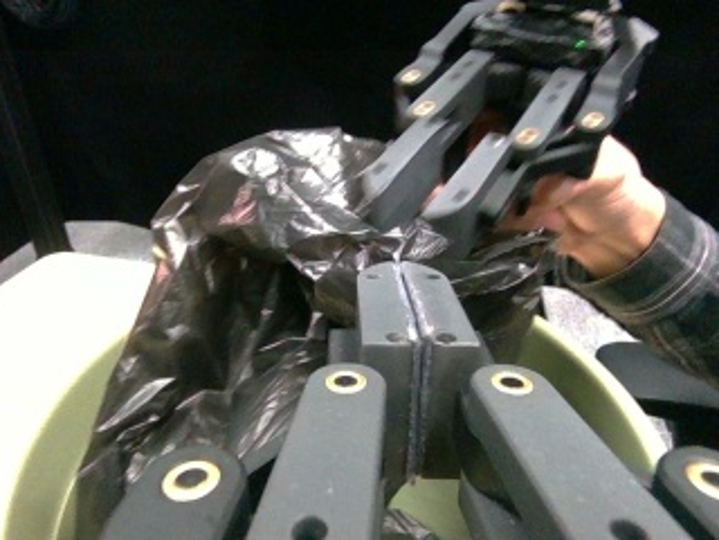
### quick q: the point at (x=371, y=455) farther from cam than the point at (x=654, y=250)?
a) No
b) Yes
a

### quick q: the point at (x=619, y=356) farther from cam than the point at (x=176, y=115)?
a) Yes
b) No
b

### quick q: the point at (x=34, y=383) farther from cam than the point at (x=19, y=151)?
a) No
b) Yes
a

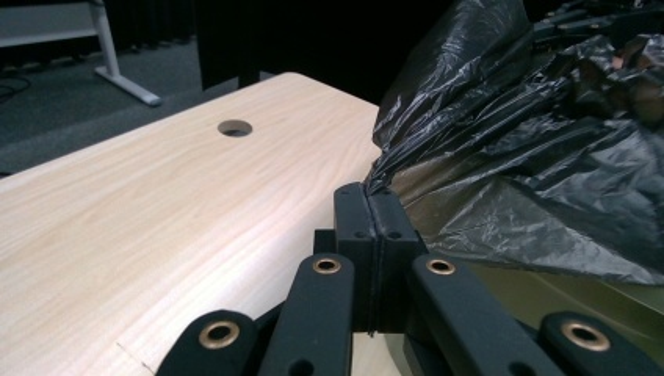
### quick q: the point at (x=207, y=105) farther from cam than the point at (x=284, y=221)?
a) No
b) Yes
b

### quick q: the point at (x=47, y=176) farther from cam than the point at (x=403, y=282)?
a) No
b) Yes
b

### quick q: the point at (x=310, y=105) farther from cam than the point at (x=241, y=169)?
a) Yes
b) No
a

